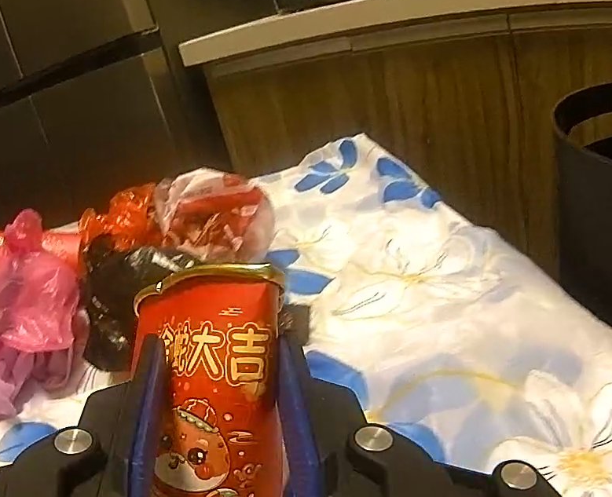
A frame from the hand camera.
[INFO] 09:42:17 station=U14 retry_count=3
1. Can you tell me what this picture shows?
A gripper is around a red container with Chinese characters and a cartoon character on it, above a floral tablecloth with crumpled plastic bags, with a wooden-fronted counter behind.
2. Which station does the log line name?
The log line names station U14.
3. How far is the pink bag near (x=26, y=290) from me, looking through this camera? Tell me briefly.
257 millimeters or so.
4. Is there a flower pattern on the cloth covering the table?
Yes, it has flowers.
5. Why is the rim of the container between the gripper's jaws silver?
The rim is actually gold, not silver.
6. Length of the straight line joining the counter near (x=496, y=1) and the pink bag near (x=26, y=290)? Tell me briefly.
Looks like 782 millimeters.
